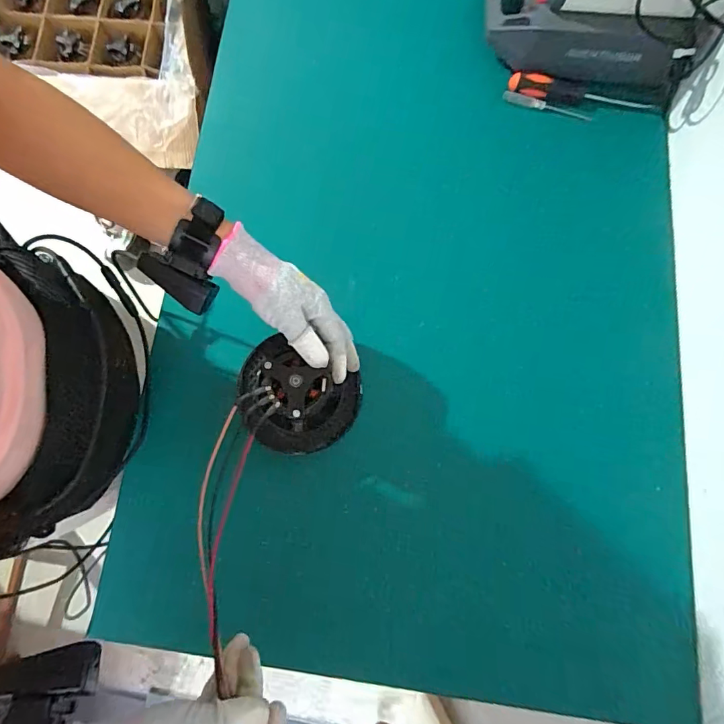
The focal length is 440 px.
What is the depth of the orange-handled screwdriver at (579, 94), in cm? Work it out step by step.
Opposite edges: (506, 86), (656, 104)
Physical size parallel to the image plane ≈ 19.8 cm
Size in pixels = √((656 − 506)² + (104 − 86)²) = 151 px
Distance = focal length × physical size ÷ size in pixels = 440 × 19.8 ÷ 151 = 57.7 cm
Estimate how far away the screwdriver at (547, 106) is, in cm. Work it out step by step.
Opposite edges: (502, 95), (591, 113)
Physical size parallel to the image plane ≈ 12.0 cm
Size in pixels = √((591 − 502)² + (113 − 95)²) = 91 px
Distance = focal length × physical size ÷ size in pixels = 440 × 12.0 ÷ 91 = 58.0 cm
